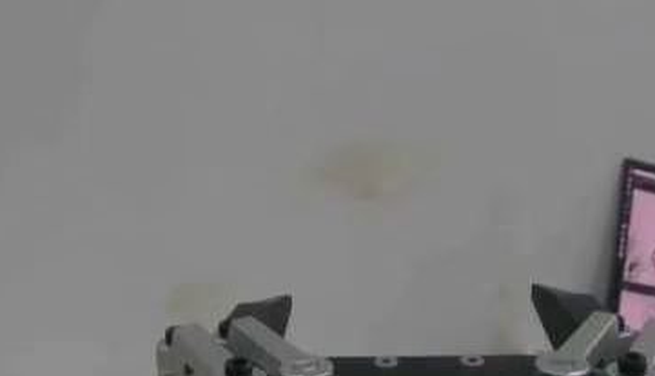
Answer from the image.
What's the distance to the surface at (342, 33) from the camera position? Maybe 0.68 metres.
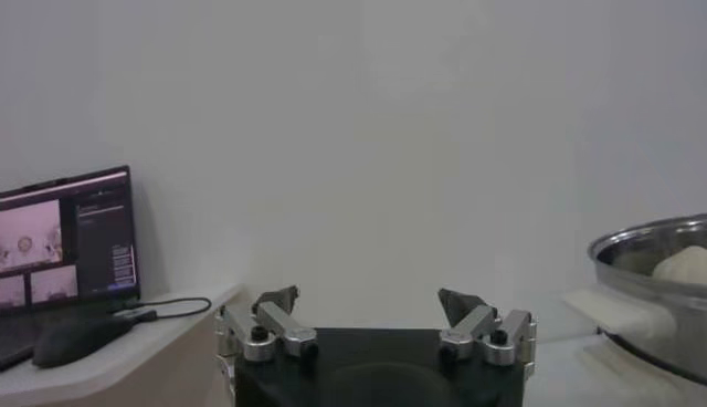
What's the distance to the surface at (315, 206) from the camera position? Maybe 0.66 metres.
